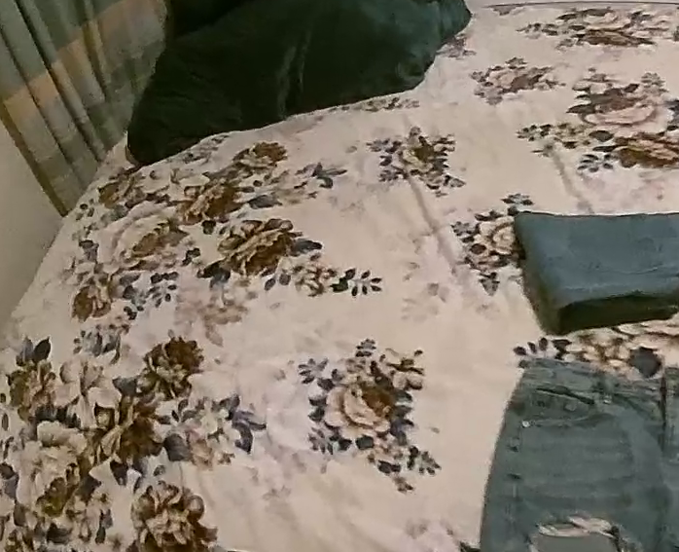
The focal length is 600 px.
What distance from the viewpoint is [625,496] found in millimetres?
617

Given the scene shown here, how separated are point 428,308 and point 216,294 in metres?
0.405

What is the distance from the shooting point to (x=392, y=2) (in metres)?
1.443

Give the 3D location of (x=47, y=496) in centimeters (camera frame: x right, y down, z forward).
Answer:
(-52.5, 33.3, 88.5)

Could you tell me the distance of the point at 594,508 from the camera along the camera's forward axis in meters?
0.621

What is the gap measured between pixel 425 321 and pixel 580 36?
108.5cm

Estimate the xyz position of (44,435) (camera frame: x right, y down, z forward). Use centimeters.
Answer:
(-56.4, 25.5, 98.0)

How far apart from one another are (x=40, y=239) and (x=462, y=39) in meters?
1.357

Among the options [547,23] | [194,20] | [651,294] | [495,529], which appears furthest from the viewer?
[194,20]

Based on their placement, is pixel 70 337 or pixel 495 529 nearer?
pixel 495 529

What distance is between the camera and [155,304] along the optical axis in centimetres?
111.6

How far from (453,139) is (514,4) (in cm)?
84.8

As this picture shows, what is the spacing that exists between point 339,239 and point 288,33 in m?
0.670

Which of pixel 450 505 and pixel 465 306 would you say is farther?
pixel 465 306

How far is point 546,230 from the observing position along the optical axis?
3.009 ft

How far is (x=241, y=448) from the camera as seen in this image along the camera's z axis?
2.744 ft

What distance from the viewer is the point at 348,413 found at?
32.37 inches

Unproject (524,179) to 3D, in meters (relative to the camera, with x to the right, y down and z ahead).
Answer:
(0.339, -0.187, 1.074)

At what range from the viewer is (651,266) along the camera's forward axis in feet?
2.623

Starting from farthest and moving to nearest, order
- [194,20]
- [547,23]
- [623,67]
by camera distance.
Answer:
1. [194,20]
2. [547,23]
3. [623,67]

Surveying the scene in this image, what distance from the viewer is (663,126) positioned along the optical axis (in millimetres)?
1097

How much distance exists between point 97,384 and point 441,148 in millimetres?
815

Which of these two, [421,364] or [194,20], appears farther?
[194,20]
